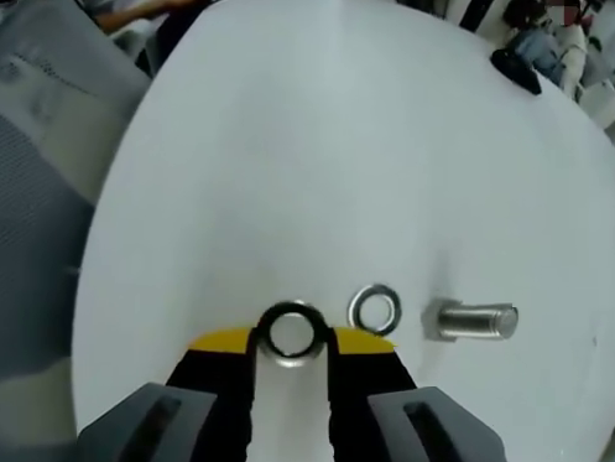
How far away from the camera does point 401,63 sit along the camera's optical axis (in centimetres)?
22.0

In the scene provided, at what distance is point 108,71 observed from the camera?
0.160m

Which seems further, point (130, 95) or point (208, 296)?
point (130, 95)

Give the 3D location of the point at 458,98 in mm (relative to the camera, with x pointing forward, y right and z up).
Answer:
(216, 162, 133)

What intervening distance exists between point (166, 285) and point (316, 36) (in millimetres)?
270

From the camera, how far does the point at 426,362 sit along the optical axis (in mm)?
151

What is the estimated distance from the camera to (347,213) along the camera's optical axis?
0.172m

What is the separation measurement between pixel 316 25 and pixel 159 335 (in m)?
0.327

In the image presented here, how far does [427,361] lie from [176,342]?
0.165m

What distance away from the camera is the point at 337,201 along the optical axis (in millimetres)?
173

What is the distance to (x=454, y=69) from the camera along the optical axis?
0.757 feet

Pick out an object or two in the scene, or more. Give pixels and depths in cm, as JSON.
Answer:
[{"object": "bolt", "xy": [475, 317], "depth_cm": 10.6}]

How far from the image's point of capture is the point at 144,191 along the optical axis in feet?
0.535

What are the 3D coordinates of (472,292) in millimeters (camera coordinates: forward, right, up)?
(166, 124, -48)

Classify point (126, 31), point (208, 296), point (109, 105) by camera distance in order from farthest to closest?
1. point (126, 31)
2. point (109, 105)
3. point (208, 296)

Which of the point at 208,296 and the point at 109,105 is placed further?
the point at 109,105

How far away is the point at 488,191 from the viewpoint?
0.190 meters

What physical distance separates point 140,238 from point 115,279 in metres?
0.036
